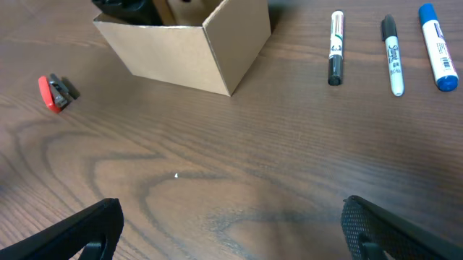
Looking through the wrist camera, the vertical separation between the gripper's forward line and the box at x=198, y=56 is 0.036 metres up.
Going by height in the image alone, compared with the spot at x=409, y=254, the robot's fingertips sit higher.
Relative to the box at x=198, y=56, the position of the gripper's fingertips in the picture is lower.
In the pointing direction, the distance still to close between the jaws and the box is 0.196 metres.
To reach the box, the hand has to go left.
